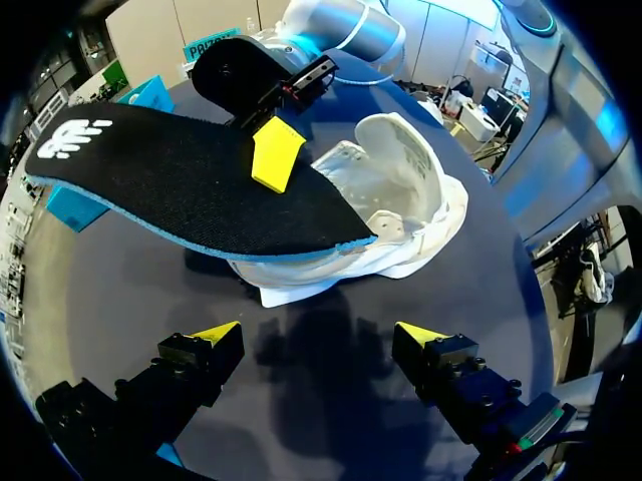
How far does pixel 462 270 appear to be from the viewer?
23.5cm

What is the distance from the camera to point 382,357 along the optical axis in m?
0.199

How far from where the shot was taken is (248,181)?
9.6 centimetres

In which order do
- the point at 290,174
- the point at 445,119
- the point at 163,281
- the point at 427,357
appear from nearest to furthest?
the point at 427,357 < the point at 290,174 < the point at 163,281 < the point at 445,119

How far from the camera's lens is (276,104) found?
0.127 meters

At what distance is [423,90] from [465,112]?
0.667m

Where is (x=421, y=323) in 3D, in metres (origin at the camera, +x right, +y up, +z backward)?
(0.117, -0.089, -0.211)

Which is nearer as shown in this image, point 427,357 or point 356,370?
point 427,357

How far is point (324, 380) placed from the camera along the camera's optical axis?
0.190 metres

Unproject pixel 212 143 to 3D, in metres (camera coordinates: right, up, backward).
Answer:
(-0.053, 0.050, -0.086)

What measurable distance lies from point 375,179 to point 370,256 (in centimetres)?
7.0

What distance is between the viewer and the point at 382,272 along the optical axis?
0.725 ft

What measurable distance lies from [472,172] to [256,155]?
392 mm

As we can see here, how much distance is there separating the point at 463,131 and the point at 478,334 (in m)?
2.274

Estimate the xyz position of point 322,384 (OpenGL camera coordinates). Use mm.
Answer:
(3, -146, -188)

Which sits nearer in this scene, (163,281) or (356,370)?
(356,370)

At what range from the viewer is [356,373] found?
193 mm

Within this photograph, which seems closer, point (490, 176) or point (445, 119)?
point (490, 176)

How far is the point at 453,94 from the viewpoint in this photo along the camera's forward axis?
1.490 metres

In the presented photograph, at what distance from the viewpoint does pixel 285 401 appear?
0.589ft

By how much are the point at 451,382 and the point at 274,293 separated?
7.02 inches

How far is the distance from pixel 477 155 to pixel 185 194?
120.7 cm

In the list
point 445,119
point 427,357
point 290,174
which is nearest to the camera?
point 427,357
